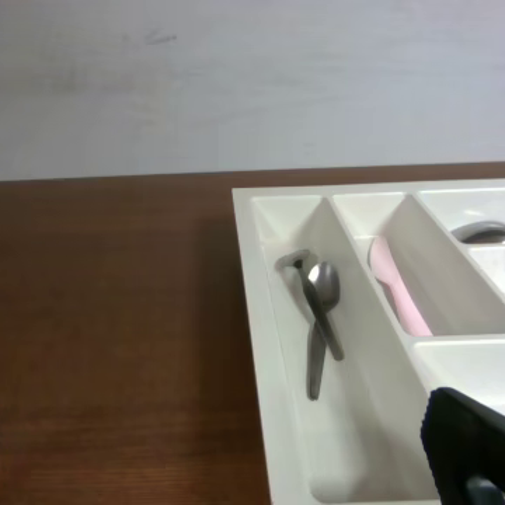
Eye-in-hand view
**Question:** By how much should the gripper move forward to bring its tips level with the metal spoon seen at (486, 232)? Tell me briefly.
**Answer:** 13.4 inches or so.

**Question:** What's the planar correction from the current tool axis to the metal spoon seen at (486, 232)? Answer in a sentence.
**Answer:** It's 10.7 inches to the right and 4.2 inches down in the gripper's frame.

